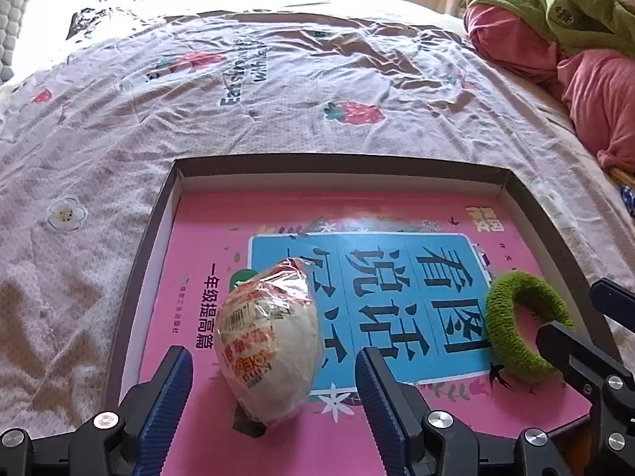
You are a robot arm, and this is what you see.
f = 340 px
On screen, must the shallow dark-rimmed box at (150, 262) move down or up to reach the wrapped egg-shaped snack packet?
down
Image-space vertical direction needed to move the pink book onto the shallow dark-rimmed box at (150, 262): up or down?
up
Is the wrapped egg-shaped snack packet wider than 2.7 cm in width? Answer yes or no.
yes
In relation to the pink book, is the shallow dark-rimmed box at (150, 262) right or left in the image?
left
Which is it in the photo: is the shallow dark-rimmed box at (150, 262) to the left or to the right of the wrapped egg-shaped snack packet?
left
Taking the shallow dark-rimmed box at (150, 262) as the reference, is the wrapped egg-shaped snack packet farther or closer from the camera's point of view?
closer
